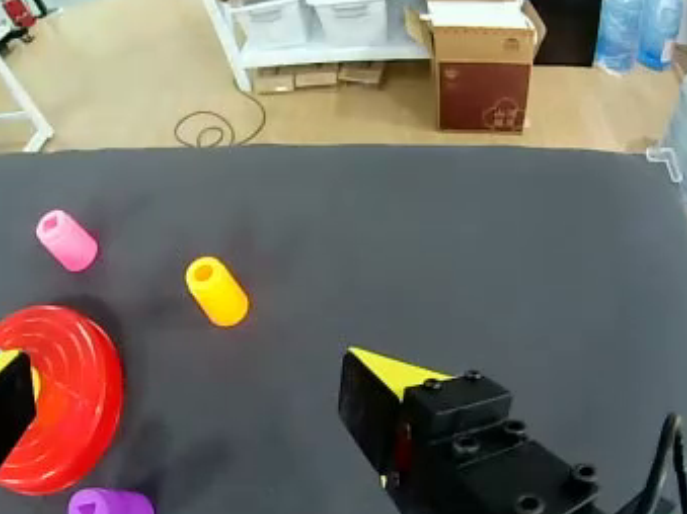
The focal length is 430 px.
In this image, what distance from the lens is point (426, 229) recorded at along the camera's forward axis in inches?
13.51

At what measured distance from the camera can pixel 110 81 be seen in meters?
1.949

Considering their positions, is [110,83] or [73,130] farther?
[110,83]

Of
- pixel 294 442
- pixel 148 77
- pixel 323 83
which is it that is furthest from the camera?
pixel 148 77

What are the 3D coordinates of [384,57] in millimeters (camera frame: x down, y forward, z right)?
(-750, 1539, 196)

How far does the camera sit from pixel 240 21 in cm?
148.5

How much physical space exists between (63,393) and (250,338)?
0.152 m

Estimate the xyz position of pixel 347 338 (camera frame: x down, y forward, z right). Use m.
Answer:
(0.058, 0.303, 0.005)

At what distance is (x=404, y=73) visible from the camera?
163.7 centimetres

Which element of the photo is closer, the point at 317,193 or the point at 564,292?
the point at 564,292

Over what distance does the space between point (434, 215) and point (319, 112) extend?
1337mm

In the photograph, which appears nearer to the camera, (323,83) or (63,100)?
(323,83)

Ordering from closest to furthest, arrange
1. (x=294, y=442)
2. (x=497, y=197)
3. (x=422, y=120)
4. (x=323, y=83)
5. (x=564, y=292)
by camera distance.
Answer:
1. (x=294, y=442)
2. (x=564, y=292)
3. (x=497, y=197)
4. (x=422, y=120)
5. (x=323, y=83)

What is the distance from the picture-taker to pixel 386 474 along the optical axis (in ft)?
0.300

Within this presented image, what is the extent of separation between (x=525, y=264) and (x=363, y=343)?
0.460ft

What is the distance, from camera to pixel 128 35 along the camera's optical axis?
224.2 cm

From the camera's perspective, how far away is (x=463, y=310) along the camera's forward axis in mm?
305

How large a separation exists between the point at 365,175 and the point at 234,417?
22.9 cm

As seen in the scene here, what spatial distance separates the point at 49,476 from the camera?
23.0 cm

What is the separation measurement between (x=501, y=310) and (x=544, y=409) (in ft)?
0.262

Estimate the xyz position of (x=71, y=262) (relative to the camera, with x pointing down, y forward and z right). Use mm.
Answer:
(10, 345, -252)

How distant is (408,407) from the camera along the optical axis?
3.37 inches

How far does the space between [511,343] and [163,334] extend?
264 millimetres
